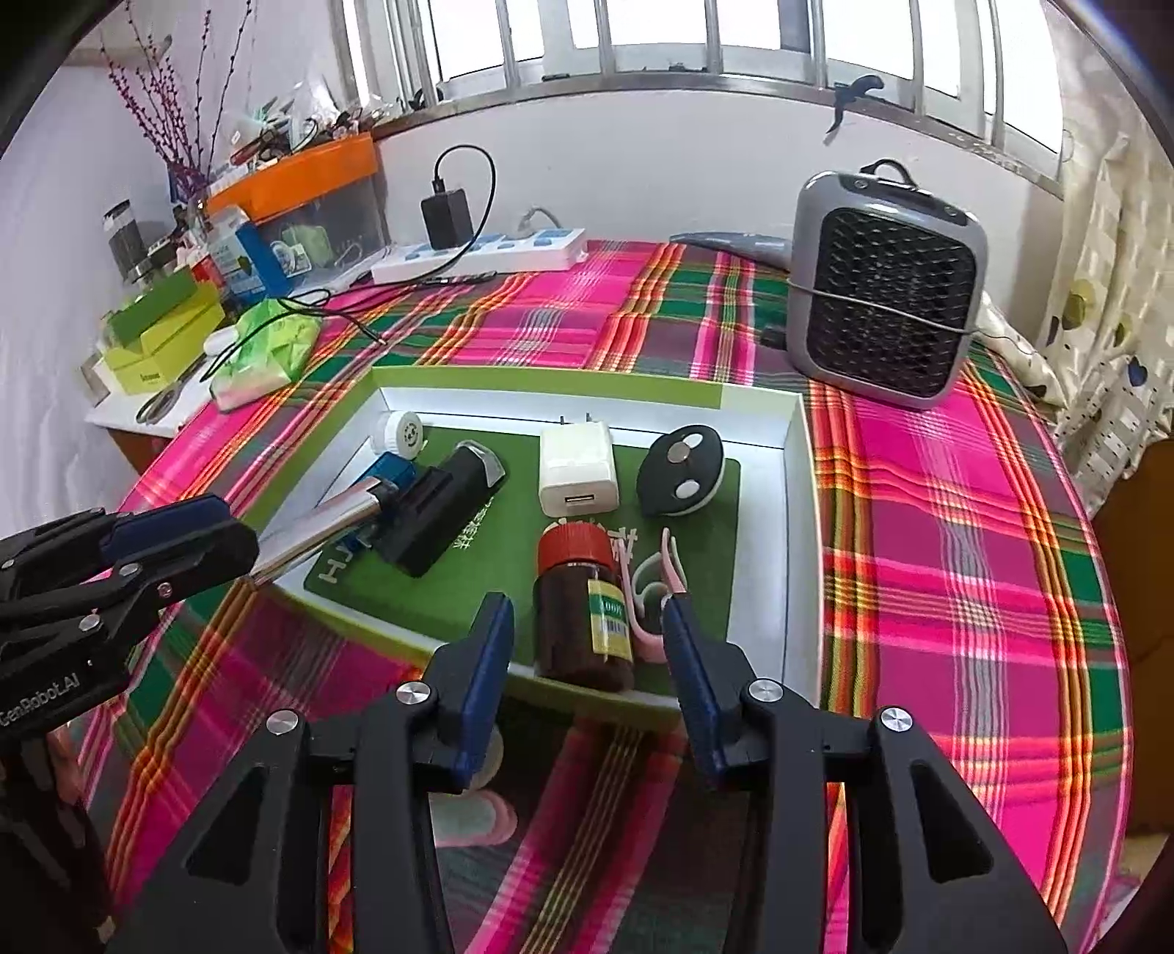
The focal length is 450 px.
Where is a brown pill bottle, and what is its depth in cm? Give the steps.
Location: (580, 617)
Edge pixels: (534, 608), (624, 605)
Size in pixels = √((624 - 534)² + (608 - 605)²) = 90 px
Real size ≈ 2.8 cm
Depth = focal length × real size / size in pixels = 450 × 2.8 / 90 = 14.0 cm
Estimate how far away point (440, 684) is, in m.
0.08
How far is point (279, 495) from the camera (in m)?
0.19
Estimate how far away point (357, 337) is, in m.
0.36
